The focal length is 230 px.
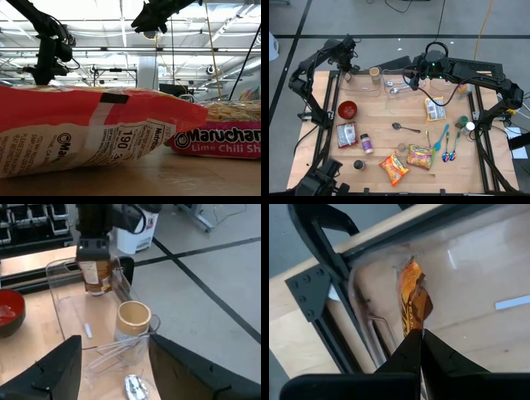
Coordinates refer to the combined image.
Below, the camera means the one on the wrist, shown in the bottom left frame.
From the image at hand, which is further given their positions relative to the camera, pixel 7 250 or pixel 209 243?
pixel 209 243

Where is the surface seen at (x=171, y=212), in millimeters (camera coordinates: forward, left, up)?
(3139, -512, 1158)

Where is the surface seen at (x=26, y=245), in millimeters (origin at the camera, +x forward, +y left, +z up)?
(2004, 958, 524)

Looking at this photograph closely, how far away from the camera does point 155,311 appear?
5.821ft

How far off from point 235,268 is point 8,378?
89.51 inches

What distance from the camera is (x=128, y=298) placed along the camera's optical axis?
567 millimetres

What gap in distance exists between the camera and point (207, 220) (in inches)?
114.29

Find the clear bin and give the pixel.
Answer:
(76,310)

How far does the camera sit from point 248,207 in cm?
340.7

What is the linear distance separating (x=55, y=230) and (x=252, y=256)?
1931 mm

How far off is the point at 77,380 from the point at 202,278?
7.105 ft

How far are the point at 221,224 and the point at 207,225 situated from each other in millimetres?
285

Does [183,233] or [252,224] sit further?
[252,224]

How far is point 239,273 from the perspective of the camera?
7.361ft

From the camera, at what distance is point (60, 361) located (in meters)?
0.073

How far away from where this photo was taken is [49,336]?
48.3 centimetres

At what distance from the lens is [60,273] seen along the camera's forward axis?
0.624m

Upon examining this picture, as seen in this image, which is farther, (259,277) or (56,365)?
(259,277)
